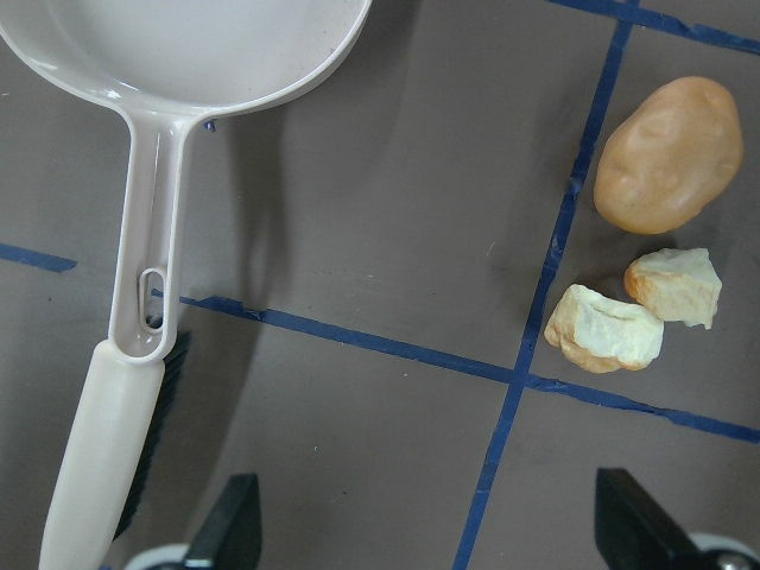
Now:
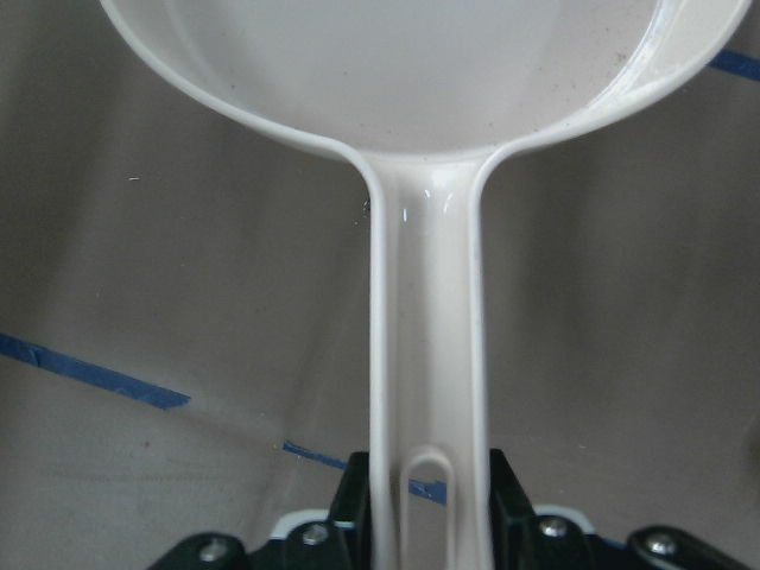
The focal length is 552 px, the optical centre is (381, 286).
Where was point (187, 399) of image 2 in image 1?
[74, 263]
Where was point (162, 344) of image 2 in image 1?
[48, 222]
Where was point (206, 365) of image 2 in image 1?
[85, 235]
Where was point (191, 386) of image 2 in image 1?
[76, 253]
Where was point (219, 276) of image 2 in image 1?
[84, 163]
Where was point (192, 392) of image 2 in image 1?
[77, 257]
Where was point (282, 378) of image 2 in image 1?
hidden
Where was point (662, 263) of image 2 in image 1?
[426, 127]
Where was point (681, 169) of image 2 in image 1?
[436, 49]
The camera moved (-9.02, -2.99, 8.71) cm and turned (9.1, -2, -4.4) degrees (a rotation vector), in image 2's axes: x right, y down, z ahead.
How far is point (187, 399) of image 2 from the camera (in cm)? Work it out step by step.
Same point in image 1: (74, 263)
Lens distortion: small
Corrected for the turn = (74, 263) rotated by (-9.1, 2, 4.4) degrees = (97, 328)
Parallax in x = 97 - 187 = -90 px
Pixels from centre = 97 - 381 = -284 px
Depth = (focal length × move right - pixels from centre × move ahead) / parallax = (552 × (-9.02) - (-284) × 8.71) / (-90) = (-4979.04 - (-2473.64)) / (-90) = -2505.4 / (-90) = 27.8 cm
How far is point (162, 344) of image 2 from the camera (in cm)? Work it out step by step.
Same point in image 1: (48, 222)
Lens distortion: small
Corrected for the turn = (48, 222) rotated by (-9.1, 2, 4.4) degrees = (79, 286)
Parallax in x = 79 - 162 = -83 px
Pixels from centre = 79 - 381 = -302 px
Depth = (focal length × move right - pixels from centre × move ahead) / parallax = (552 × (-9.02) - (-302) × 8.71) / (-83) = (-4979.04 - (-2630.42)) / (-83) = -2348.62 / (-83) = 28.3 cm
